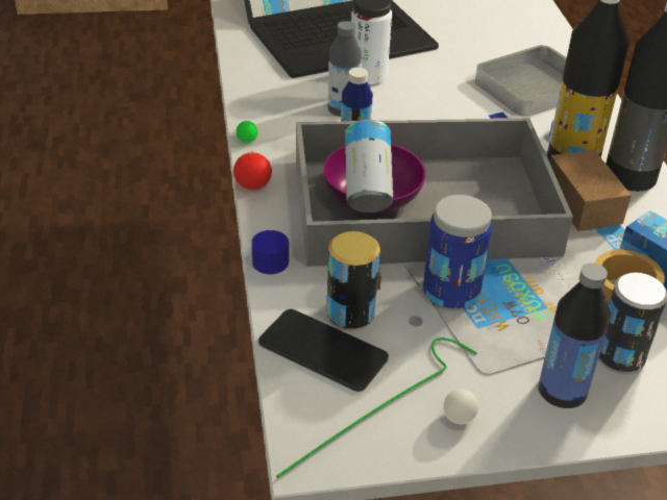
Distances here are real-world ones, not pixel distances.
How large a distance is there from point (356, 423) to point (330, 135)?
0.549m

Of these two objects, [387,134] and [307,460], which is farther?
[387,134]

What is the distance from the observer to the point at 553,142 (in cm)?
159.6

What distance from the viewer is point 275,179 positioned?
62.28 inches

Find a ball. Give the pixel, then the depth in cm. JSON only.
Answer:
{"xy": [246, 131], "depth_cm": 163.2}

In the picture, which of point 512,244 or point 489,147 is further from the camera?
point 489,147

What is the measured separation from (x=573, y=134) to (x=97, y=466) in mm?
1368

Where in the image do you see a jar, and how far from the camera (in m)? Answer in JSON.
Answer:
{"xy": [456, 251], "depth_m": 1.288}

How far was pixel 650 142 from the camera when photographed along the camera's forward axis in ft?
5.009

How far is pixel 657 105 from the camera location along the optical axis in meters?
1.484

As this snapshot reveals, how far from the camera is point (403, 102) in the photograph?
1772 millimetres

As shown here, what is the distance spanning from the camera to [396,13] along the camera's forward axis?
2.011 metres

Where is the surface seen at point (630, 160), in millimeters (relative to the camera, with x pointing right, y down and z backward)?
(470, -141, -1557)

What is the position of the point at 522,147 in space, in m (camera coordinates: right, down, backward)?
(0.311, -0.169, -1.623)

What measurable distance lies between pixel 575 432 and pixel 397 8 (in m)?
1.103

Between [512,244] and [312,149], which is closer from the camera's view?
[512,244]

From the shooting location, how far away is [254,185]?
1.534 metres

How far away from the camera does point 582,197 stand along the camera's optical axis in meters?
1.471

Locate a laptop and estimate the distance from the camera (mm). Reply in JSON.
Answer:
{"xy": [315, 31], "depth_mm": 1935}

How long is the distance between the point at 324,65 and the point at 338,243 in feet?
2.153
